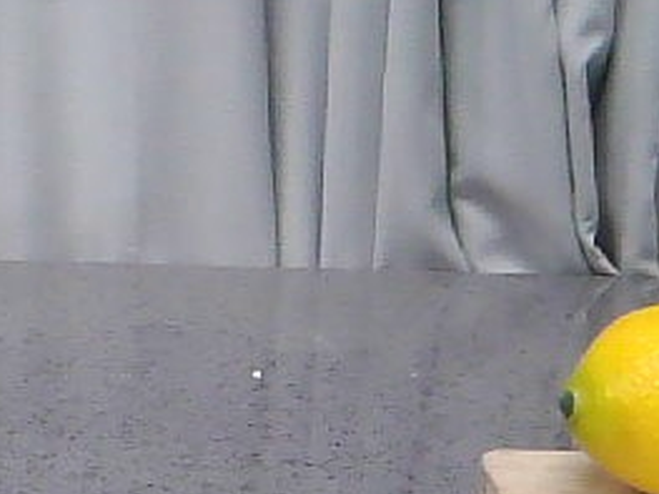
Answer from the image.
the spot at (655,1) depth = 72.5 centimetres
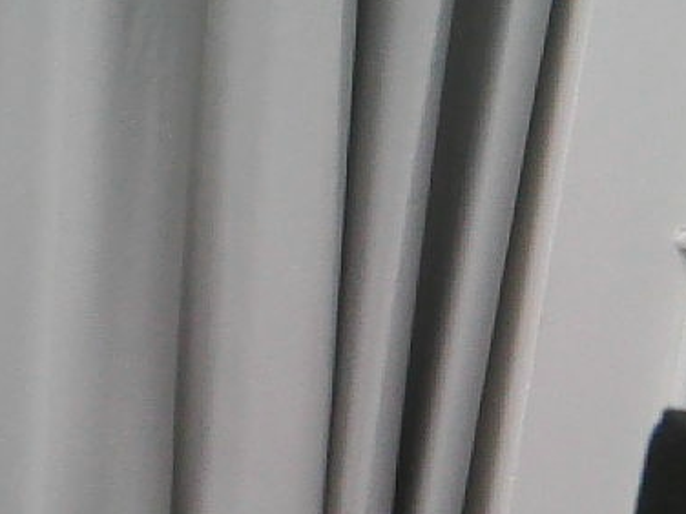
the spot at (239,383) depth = 66.4 centimetres
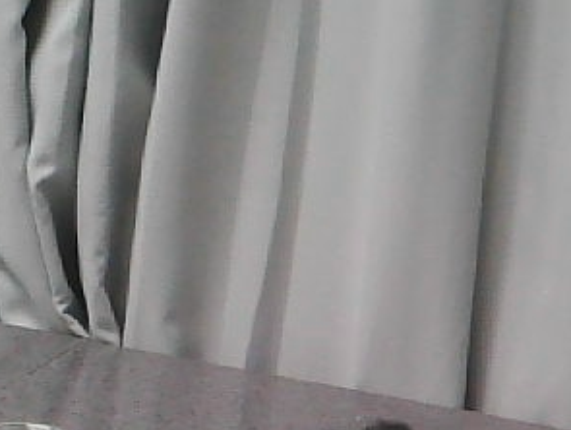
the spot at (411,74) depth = 73.1 centimetres
